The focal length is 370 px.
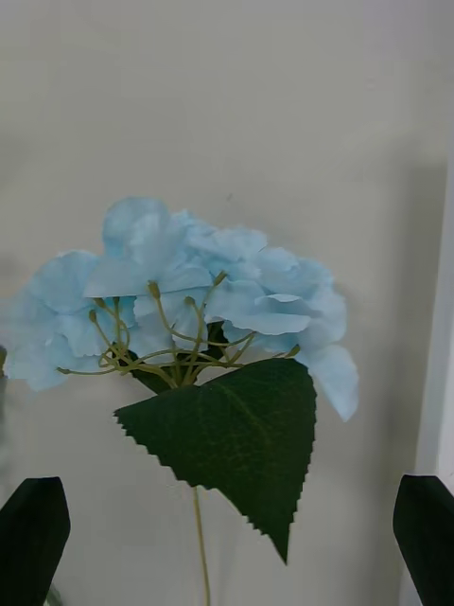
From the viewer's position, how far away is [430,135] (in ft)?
0.708

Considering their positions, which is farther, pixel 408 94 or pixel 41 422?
pixel 41 422

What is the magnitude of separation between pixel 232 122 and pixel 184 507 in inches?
10.47

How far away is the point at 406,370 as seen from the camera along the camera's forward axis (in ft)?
0.720

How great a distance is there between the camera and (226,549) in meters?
0.250

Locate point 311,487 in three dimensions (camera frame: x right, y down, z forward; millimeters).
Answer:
(57, 116, 235)

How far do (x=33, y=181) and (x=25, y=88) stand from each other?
7.6 centimetres

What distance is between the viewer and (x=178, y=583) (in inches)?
10.22

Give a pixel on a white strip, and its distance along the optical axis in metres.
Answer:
(439, 331), 0.214 metres

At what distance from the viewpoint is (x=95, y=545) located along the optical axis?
0.278m

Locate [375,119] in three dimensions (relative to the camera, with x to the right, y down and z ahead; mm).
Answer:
(93, -112, 224)

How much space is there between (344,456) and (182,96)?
26.3cm

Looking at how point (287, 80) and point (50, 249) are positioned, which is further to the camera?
point (50, 249)

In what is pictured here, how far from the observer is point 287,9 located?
0.239 meters

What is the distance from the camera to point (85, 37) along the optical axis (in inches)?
11.03

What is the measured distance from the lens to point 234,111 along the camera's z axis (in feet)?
0.815

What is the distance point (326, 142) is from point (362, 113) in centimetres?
2.7
